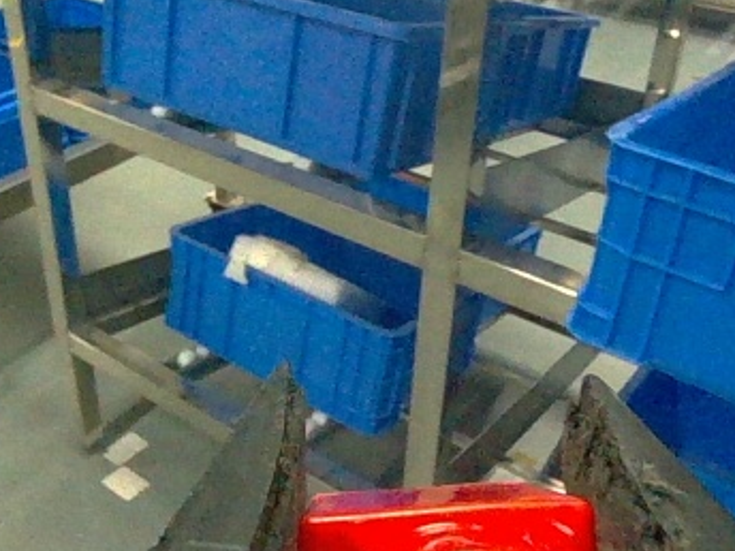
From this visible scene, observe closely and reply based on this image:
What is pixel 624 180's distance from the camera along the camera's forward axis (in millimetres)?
599

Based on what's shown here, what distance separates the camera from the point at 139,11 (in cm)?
104.7

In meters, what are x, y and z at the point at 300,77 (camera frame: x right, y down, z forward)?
(-0.076, -0.220, 0.941)

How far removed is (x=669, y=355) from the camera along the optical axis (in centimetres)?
63.0

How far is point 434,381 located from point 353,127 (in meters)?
0.287

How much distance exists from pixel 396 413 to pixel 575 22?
660 millimetres

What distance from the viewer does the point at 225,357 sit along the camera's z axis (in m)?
1.310

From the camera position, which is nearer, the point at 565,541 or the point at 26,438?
the point at 565,541

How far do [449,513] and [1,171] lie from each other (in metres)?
1.576

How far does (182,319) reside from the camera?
1.343 m

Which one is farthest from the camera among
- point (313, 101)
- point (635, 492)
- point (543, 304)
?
point (313, 101)

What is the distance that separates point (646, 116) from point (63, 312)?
3.228 ft

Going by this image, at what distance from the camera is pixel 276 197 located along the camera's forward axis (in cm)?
93.5

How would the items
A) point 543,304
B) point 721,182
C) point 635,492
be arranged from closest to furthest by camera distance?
point 635,492
point 721,182
point 543,304

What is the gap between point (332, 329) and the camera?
1172mm

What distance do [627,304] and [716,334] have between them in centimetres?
6.4

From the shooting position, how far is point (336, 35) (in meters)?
0.896

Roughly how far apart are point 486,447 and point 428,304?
381mm

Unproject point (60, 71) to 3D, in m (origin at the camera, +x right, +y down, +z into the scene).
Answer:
(-0.423, -0.281, 1.158)

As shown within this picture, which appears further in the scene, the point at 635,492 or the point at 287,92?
the point at 287,92

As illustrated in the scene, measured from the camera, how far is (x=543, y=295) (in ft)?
2.574

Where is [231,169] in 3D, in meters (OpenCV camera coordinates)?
(-0.153, -0.119, 0.957)

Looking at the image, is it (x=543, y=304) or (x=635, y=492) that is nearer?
(x=635, y=492)
